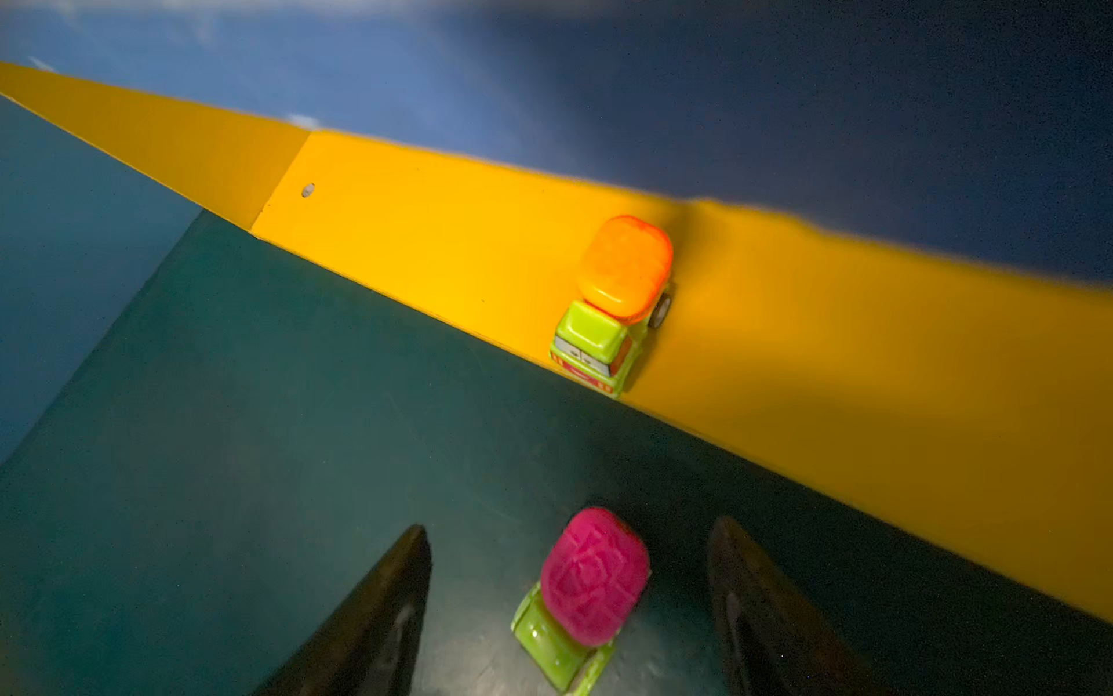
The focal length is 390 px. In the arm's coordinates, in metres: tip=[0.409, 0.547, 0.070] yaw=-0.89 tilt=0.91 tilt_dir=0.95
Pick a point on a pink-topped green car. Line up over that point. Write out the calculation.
Pink-topped green car: at (592, 575)
Spot straight below the gripper: (576, 544)
Gap right in the picture ≈ 0.005 m
Gap up in the picture ≈ -0.007 m
Picture right, in the arm's axes = (cos(yaw), sin(yaw)) = (cos(-0.89), sin(-0.89)) = (0.629, -0.777)
Picture up, in the arm's axes = (-sin(yaw), cos(yaw)) = (0.777, 0.629)
Move = gap right × picture right + gap up × picture up = 0.005 × (0.629, -0.777) + (-0.007) × (0.777, 0.629) = (-0.002, -0.008) m
Goal = tip + move = (0.409, 0.547) + (-0.002, -0.008) = (0.407, 0.539) m
Distance to move = √((-0.002)² + (-0.008)²) = 0.008 m
Lined up to begin with (within 0.02 m)? 0.008 < 0.02, so yes
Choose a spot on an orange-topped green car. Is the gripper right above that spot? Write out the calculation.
Orange-topped green car: at (624, 271)
Spot straight below the gripper: (576, 544)
Gap right in the picture ≈ 0.019 m
Gap up in the picture ≈ 0.072 m
Picture right, in the arm's axes = (cos(yaw), sin(yaw)) = (cos(-0.89), sin(-0.89)) = (0.629, -0.777)
Picture up, in the arm's axes = (-sin(yaw), cos(yaw)) = (0.777, 0.629)
Move = gap right × picture right + gap up × picture up = 0.019 × (0.629, -0.777) + 0.072 × (0.777, 0.629) = (0.068, 0.031) m
Goal = tip + move = (0.409, 0.547) + (0.068, 0.031) = (0.477, 0.578) m
Distance to move = √(0.068² + 0.031²) = 0.075 m
Lined up (within 0.02 m)? 0.075 ≥ 0.02, so no
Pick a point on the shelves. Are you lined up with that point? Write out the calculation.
Shelves: at (421, 242)
Spot straight below the gripper: (576, 544)
Gap right in the picture ≈ -0.086 m
Gap up in the picture ≈ 0.124 m
Picture right, in the arm's axes = (cos(yaw), sin(yaw)) = (cos(-0.89), sin(-0.89)) = (0.629, -0.777)
Picture up, in the arm's axes = (-sin(yaw), cos(yaw)) = (0.777, 0.629)
Move = gap right × picture right + gap up × picture up = -0.086 × (0.629, -0.777) + 0.124 × (0.777, 0.629) = (0.042, 0.145) m
Goal = tip + move = (0.409, 0.547) + (0.042, 0.145) = (0.451, 0.692) m
Distance to move = √(0.042² + 0.145²) = 0.151 m
Lined up (within 0.02 m)? 0.151 ≥ 0.02, so no
